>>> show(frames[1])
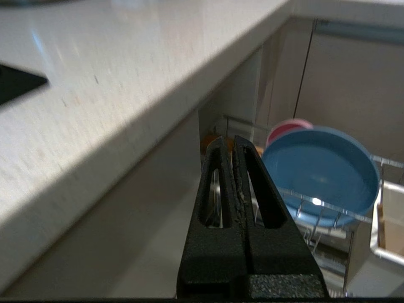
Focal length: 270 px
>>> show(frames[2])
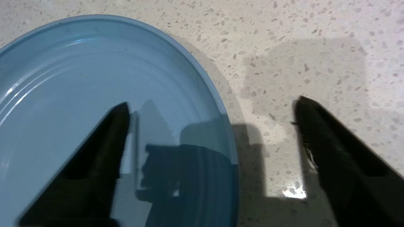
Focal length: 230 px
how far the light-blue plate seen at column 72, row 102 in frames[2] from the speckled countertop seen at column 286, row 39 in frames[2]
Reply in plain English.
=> From the light-blue plate seen at column 72, row 102 in frames[2] to the speckled countertop seen at column 286, row 39 in frames[2] it is 14.2 cm.
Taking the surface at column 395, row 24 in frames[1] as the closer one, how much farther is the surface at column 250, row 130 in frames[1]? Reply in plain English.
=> The additional distance from the camera to the surface at column 250, row 130 in frames[1], beyond the surface at column 395, row 24 in frames[1], is 19.5 cm.
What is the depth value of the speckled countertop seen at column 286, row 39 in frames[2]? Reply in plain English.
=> Measured from the camera, the speckled countertop seen at column 286, row 39 in frames[2] is 13.9 cm away.
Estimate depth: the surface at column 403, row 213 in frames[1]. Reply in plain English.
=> As far as I can tell, the surface at column 403, row 213 in frames[1] is 44.1 cm from the camera.
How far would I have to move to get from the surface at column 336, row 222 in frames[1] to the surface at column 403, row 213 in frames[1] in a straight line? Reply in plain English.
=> The surface at column 403, row 213 in frames[1] lies at a distance from the surface at column 336, row 222 in frames[1] of about 10.5 cm.
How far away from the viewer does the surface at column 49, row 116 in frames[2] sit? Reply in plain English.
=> From the lens, the surface at column 49, row 116 in frames[2] is about 15.5 cm away.
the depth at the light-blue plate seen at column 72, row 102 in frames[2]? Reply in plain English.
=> As far as I can tell, the light-blue plate seen at column 72, row 102 in frames[2] is 15.3 cm from the camera.
